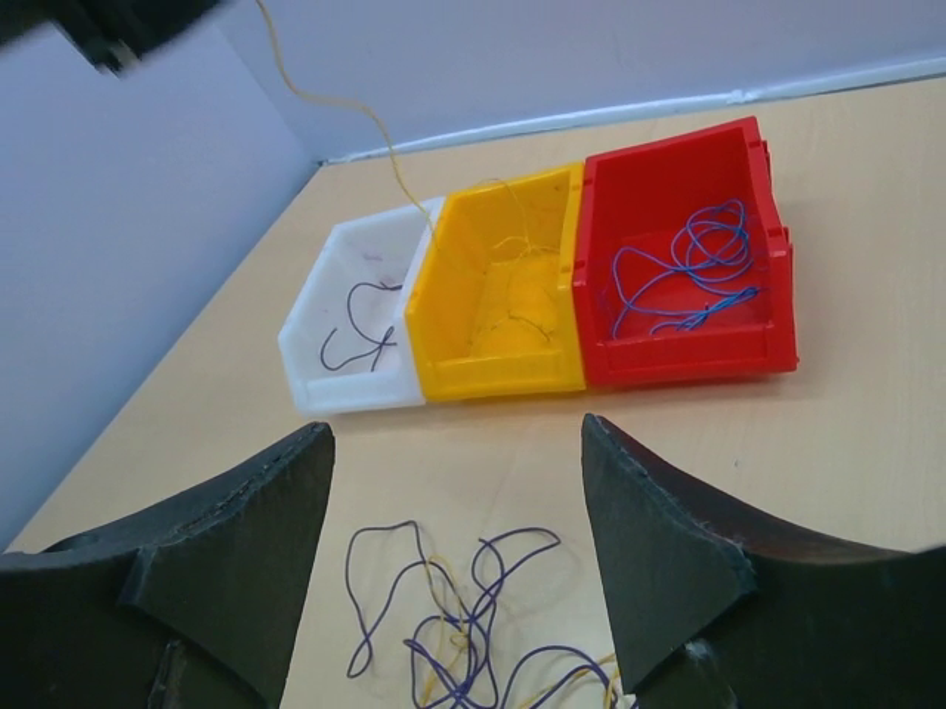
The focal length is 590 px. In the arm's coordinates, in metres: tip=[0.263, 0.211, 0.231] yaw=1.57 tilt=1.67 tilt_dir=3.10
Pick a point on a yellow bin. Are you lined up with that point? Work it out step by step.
Yellow bin: at (495, 281)
Spot straight below the gripper: (646, 677)
Offset right in the image ≈ -0.058 m
Offset up in the image ≈ 0.320 m
Image right, in the arm's axes = (cos(yaw), sin(yaw)) = (cos(1.57), sin(1.57)) = (0.001, 1.000)
Image up, in the arm's axes = (-sin(yaw), cos(yaw)) = (-1.000, 0.001)
Move = offset right × image right + offset up × image up = -0.058 × (0.001, 1.000) + 0.320 × (-1.000, 0.001) = (-0.320, -0.058) m
Goal = tip + move = (0.263, 0.211) + (-0.320, -0.058) = (-0.057, 0.153) m
Length of the move = √((-0.320)² + (-0.058)²) = 0.325 m
Lined up (within 0.02 m)? 0.325 ≥ 0.02, so no
